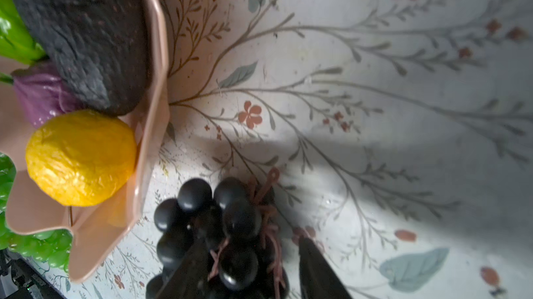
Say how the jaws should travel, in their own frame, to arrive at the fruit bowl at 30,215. Measured from the fingertips in the gripper's own frame, the fruit bowl at 30,215 lies 0.176 meters to the left, 0.047 meters down and 0.060 meters forward.
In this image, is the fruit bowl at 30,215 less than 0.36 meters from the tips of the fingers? Yep
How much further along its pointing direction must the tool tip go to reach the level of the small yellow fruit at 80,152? Roughly 0.034 meters.
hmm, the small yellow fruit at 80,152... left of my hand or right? I'd say left.
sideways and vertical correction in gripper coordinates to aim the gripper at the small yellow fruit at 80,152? Shift 0.092 meters to the left and 0.025 meters up.
